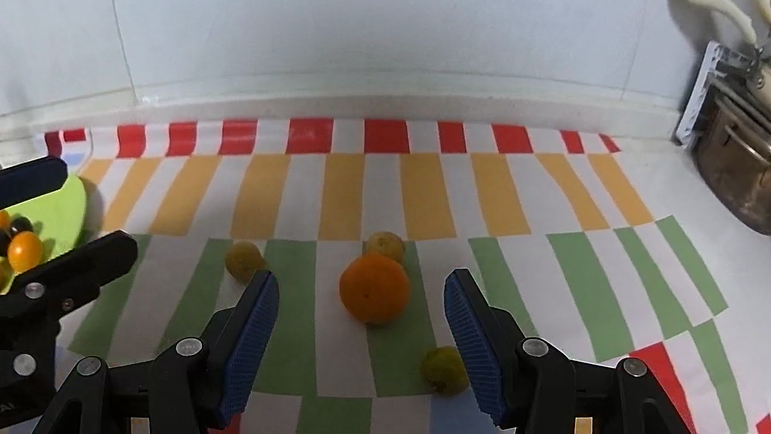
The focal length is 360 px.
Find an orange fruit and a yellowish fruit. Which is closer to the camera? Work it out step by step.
Orange fruit: at (374, 282), depth: about 19.1 cm
Yellowish fruit: at (442, 367), depth: about 16.3 cm
Compare the depths: 16.3 < 19.1
Answer: yellowish fruit
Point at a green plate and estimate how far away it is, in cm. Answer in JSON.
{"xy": [56, 214], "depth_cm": 25.2}
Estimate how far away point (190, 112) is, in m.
0.347
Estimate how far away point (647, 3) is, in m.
0.287
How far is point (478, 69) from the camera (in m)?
0.351
